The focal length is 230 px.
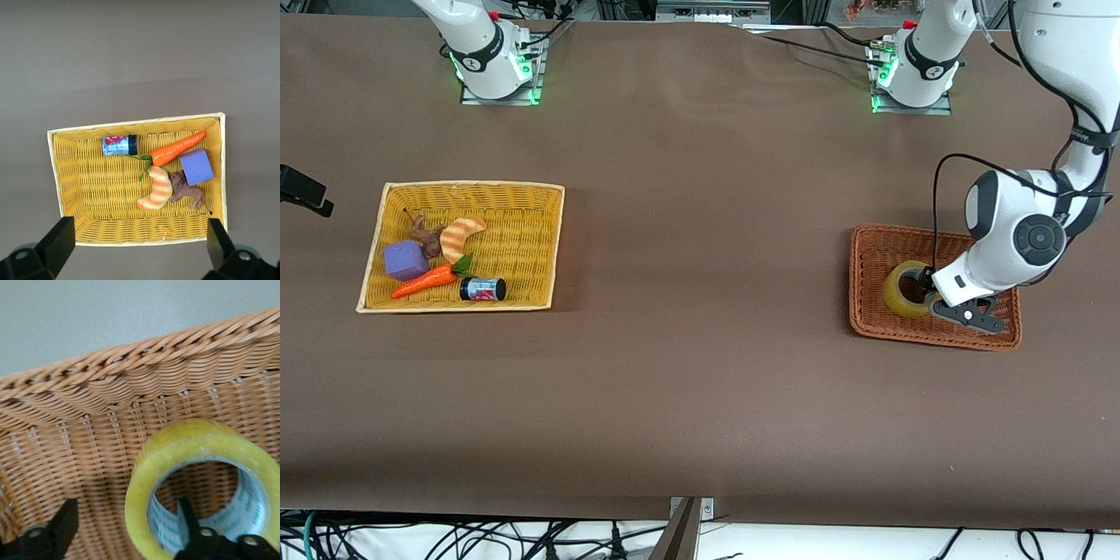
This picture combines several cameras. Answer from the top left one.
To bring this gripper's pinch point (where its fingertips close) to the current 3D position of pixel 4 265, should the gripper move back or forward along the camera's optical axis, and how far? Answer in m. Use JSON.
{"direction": "back", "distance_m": 0.059}

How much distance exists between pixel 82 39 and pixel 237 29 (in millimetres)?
358

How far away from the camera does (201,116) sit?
0.470 meters

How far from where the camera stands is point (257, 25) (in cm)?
49.0

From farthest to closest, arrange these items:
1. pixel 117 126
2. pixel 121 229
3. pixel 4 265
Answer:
pixel 121 229 → pixel 117 126 → pixel 4 265

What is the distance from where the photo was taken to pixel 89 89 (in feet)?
1.813

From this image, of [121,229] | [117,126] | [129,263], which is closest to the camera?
[117,126]

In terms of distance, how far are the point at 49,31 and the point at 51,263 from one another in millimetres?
557

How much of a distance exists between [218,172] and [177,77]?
0.239m

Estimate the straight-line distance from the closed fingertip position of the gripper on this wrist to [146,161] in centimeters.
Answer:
39.4

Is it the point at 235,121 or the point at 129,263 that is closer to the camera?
the point at 235,121

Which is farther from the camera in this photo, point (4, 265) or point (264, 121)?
point (264, 121)

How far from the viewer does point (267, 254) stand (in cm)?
55.6

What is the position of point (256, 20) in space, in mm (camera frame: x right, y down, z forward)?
(265, -271, 489)

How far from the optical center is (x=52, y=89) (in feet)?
1.847

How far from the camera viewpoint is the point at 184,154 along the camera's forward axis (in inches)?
20.81

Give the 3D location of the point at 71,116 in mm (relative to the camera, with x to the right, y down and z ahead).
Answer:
(-166, -58, 567)

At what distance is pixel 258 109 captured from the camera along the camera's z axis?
20.21 inches

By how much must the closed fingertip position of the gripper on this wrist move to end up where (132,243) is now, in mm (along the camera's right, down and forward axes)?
(-19, 179, 359)

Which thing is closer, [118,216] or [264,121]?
[264,121]

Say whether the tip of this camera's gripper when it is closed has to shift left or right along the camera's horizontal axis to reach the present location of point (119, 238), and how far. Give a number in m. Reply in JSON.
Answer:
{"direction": "left", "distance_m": 0.050}

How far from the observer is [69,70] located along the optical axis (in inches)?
21.74

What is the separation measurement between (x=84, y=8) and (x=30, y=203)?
0.501m

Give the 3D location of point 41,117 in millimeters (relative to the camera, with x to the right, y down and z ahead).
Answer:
(-241, -55, 576)

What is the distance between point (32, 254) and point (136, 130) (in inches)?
16.37

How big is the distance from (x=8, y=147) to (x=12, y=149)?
0.041 ft

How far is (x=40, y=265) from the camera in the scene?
0.106 metres
